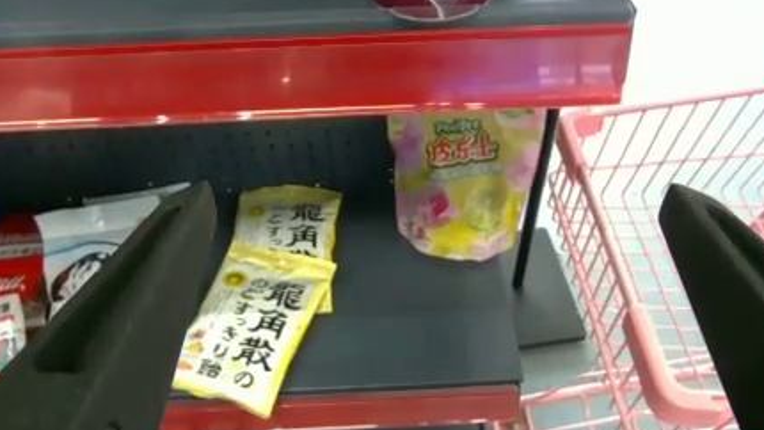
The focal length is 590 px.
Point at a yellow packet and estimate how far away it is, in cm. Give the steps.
Position in the image: (247, 327)
Opposite edges: (217, 397), (283, 252)
Size in pixels = sqrt((283 - 217)**2 + (397 - 252)**2) = 159 px
True size ~ 17.9 cm
Distance = focal length * true size / size in pixels = 590 * 17.9 / 159 = 66.4 cm
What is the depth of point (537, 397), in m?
1.009
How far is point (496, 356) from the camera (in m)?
0.624
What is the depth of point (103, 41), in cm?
28.1
